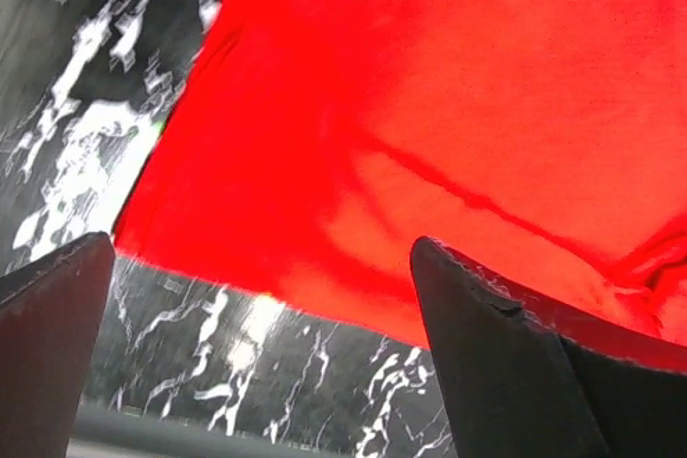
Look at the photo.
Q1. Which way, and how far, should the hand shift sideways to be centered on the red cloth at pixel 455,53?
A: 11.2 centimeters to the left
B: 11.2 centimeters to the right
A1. B

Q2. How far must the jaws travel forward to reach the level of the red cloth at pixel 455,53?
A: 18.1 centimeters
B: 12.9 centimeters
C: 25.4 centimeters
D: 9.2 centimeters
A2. A

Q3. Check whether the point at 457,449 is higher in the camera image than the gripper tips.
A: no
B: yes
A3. A

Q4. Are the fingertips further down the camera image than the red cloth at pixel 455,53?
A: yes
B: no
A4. A

